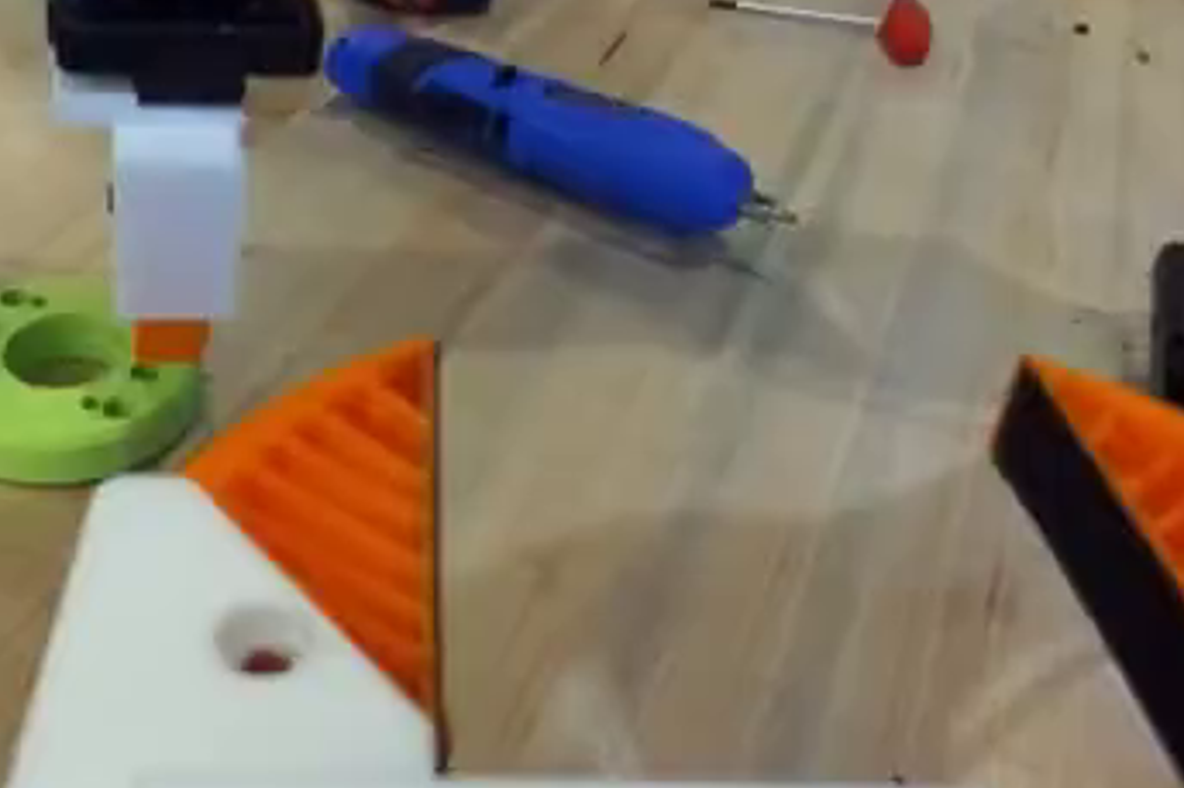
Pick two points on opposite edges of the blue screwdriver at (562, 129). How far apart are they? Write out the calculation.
Real size ≈ 4.4 cm
Edges: (544, 184), (577, 86)
Size in the image = sqrt((577 - 544)^2 + (184 - 86)^2) = 103 px
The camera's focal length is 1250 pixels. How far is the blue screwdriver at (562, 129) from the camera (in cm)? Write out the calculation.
Distance from the camera = focal length * real size / size in the image = 1250 * 4.4 / 103 = 53.4 cm
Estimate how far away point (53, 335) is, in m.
0.42
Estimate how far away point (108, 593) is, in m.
0.14
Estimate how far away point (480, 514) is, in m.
0.40
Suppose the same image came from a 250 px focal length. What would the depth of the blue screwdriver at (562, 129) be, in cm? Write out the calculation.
Distance from the camera = focal length * real size / size in the image = 250 * 4.4 / 103 = 10.7 cm
